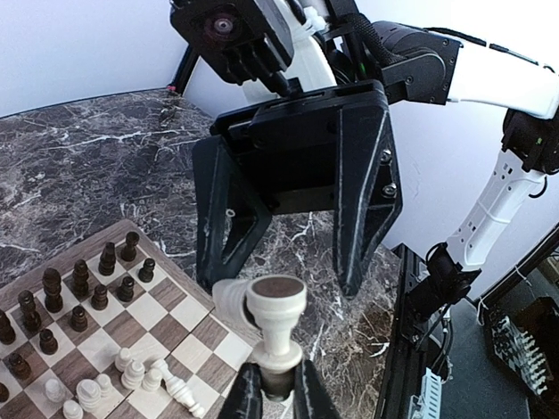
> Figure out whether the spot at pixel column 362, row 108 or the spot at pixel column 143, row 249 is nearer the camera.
The spot at pixel column 362, row 108, by the look of it.
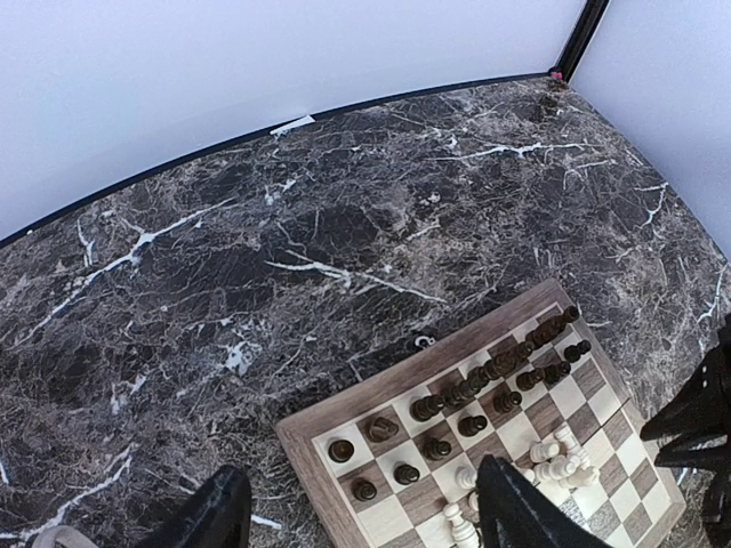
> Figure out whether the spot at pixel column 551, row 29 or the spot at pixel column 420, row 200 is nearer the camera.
The spot at pixel column 420, row 200, by the look of it.
